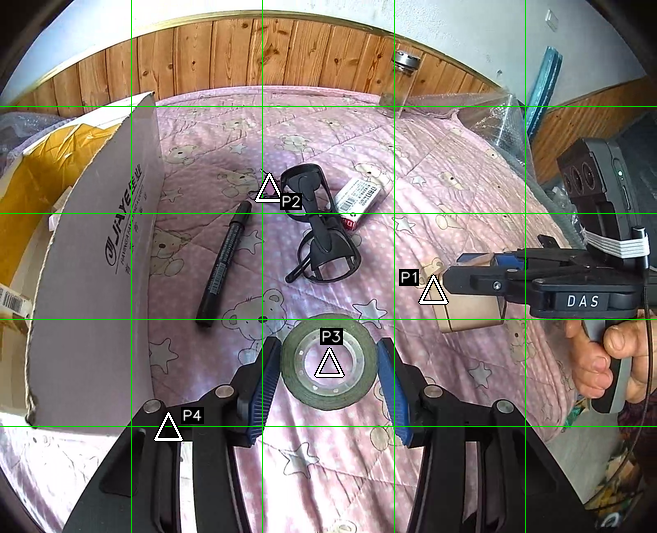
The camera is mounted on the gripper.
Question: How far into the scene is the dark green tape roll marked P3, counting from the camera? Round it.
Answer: 7 inches

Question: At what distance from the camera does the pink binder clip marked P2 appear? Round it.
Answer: 10 inches

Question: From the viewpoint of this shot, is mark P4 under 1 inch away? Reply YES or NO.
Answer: NO

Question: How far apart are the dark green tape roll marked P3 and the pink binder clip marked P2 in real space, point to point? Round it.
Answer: 8 inches

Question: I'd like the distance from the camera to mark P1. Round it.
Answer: 7 inches

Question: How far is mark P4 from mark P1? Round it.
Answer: 7 inches

